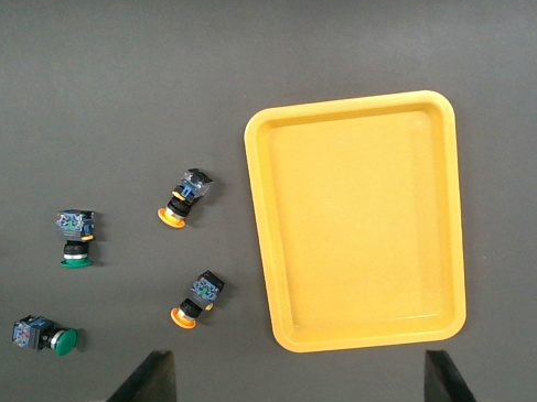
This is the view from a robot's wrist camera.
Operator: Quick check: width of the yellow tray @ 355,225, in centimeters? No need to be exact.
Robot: 27 cm
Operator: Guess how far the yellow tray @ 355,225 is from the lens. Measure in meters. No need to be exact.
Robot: 0.59 m
